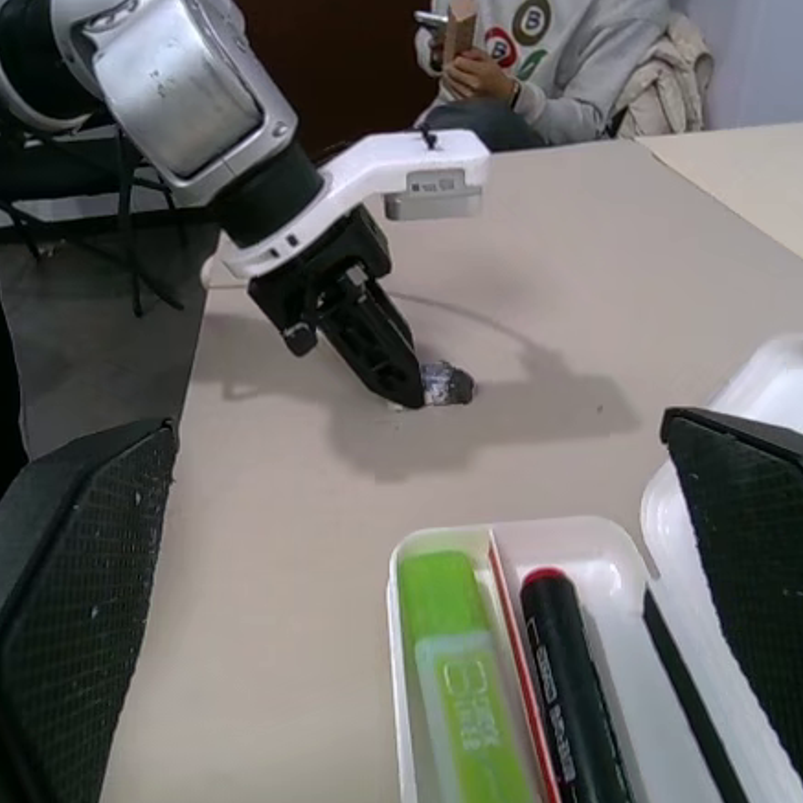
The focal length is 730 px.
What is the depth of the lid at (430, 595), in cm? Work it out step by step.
Physical size ≈ 2.5 cm
Endpoints: (402, 601), (476, 587)
Size in pixels = √((476 − 402)² + (601 − 587)²) = 75 px
Depth = focal length × physical size / size in pixels = 730 × 2.5 / 75 = 24.3 cm
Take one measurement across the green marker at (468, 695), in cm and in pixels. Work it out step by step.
Physical size ≈ 2.3 cm
Endpoints: (425, 705), (502, 688)
Size in pixels = √((502 − 425)² + (705 − 688)²) = 79 px
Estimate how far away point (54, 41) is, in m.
0.295
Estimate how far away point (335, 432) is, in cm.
35.9
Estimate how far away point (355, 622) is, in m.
0.265
